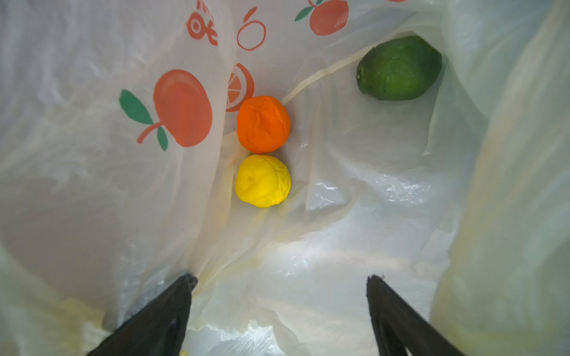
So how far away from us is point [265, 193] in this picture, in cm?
Looks like 25.2 centimeters.
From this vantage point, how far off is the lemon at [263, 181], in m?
Depth: 0.250 meters.
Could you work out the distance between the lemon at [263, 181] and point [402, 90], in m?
Close to 0.175 meters.
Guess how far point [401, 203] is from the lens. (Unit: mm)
I'd say 239 millimeters.
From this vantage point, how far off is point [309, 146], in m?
0.279 meters.
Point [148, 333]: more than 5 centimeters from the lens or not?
yes
